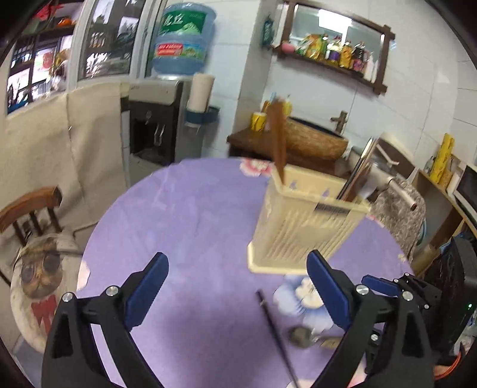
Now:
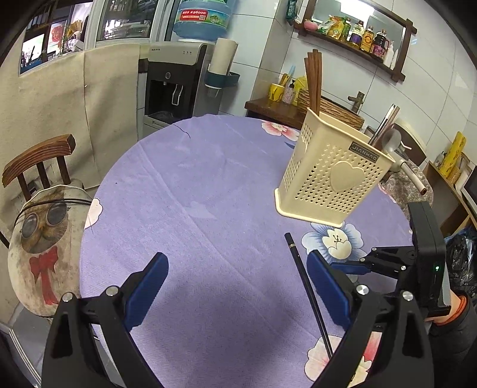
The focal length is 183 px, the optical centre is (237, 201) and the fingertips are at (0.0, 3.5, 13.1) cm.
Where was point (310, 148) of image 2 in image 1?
[273, 216]
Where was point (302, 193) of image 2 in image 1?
[271, 253]
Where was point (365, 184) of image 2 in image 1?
[337, 236]
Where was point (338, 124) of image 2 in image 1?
[304, 183]
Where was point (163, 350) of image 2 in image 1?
out of view
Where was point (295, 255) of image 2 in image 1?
[264, 313]
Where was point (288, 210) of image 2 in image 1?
[260, 265]
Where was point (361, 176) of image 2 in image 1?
[331, 232]
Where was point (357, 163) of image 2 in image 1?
[325, 222]
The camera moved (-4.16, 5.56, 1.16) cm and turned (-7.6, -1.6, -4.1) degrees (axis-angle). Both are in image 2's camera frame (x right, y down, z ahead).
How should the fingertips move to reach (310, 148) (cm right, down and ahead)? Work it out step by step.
Same point in image 1: (273, 216)
Lens distortion: too large to triangulate
Estimated depth: about 20.3 cm
Right of the camera: about 8.8 cm
Down from the camera: about -6.4 cm
Offset = (right, down, depth) - fingertips = (8.8, -6.4, 20.3) - (0.0, 3.5, 13.1) = (8.8, -9.9, 7.2) cm
Is that point where the fingertips would close? no
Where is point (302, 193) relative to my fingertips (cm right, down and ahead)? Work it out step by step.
Same point in image 1: (271, 253)
Lens distortion: too large to triangulate
Estimated depth: about 25.0 cm
Right of the camera: about 9.2 cm
Down from the camera: about -1.2 cm
Offset = (right, down, depth) - fingertips = (9.2, -1.2, 25.0) - (0.0, 3.5, 13.1) = (9.2, -4.7, 11.9) cm
Is that point where the fingertips would close? no
